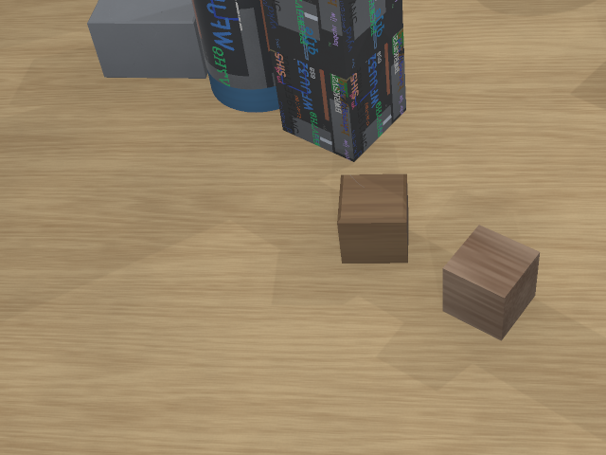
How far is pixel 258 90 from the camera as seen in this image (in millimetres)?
484

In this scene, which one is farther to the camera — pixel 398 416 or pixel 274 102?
pixel 274 102

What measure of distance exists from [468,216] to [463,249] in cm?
5.1

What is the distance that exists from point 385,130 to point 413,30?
82 mm

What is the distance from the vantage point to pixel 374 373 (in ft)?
1.246

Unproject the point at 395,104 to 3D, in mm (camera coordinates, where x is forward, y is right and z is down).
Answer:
(470, 45, -59)

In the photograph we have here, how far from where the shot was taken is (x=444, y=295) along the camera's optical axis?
15.29 inches

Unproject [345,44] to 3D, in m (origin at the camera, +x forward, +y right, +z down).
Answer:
(0.412, 0.018, -0.078)

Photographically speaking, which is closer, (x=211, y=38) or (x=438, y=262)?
(x=438, y=262)

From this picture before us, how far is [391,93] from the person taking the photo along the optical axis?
1.517 feet

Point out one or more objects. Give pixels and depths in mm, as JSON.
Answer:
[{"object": "block", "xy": [373, 218], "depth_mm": 397}]

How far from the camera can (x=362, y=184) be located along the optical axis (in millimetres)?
411

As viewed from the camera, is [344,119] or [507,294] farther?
[344,119]

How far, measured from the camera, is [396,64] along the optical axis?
1.492 ft

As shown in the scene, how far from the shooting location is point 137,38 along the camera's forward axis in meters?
0.503

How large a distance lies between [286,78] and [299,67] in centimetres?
1.3

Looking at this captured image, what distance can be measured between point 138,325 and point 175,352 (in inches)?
0.89

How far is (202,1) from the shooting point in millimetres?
455
